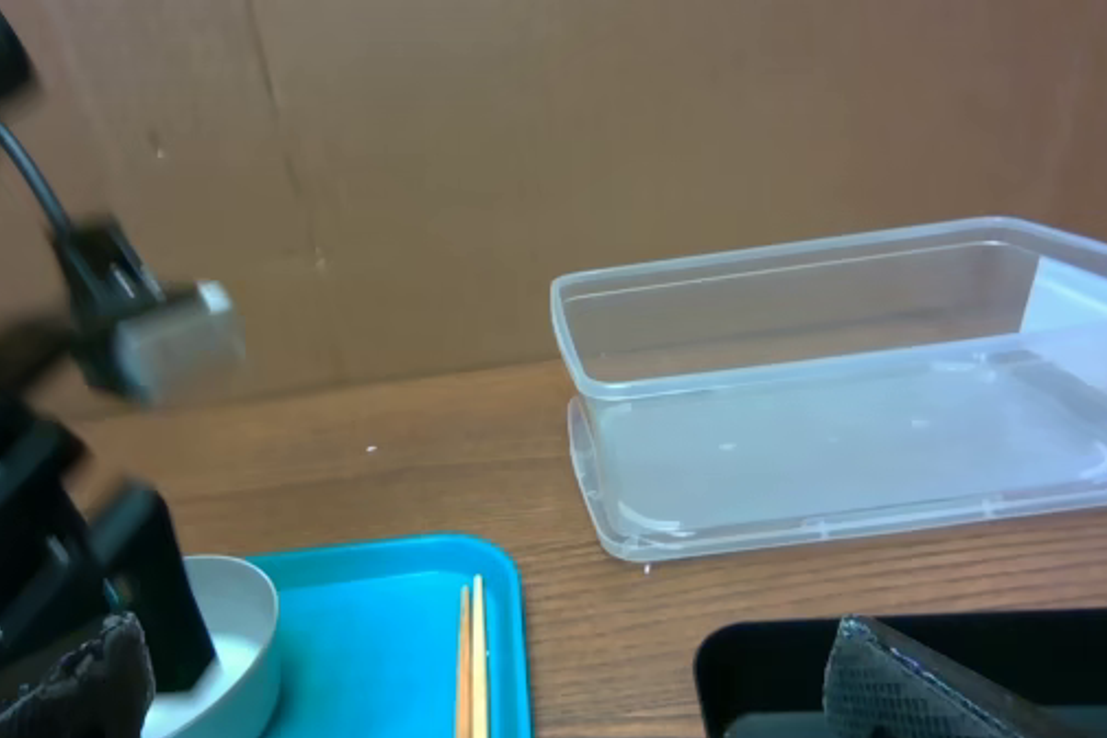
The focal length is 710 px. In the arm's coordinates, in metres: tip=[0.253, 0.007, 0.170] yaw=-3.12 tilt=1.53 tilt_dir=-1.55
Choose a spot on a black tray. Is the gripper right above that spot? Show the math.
Black tray: at (1097, 664)
Going straight down, the gripper lands: below the image
Offset right in the image ≈ 0.201 m
Offset up in the image ≈ 0.117 m
Image right, in the arm's axes = (cos(yaw), sin(yaw)) = (cos(-3.12), sin(-3.12)) = (-1.000, -0.022)
Image up, in the arm's axes = (-sin(yaw), cos(yaw)) = (0.022, -1.000)
Move = offset right · image right + offset up · image up = 0.201 · (-1.000, -0.022) + 0.117 · (0.022, -1.000) = (-0.198, -0.121) m
New position = tip + move = (0.253, 0.007) + (-0.198, -0.121) = (0.055, -0.114) m
Distance to move = √((-0.198)² + (-0.121)²) = 0.232 m
Lined up (within 0.02 m)? 0.232 ≥ 0.02, so no
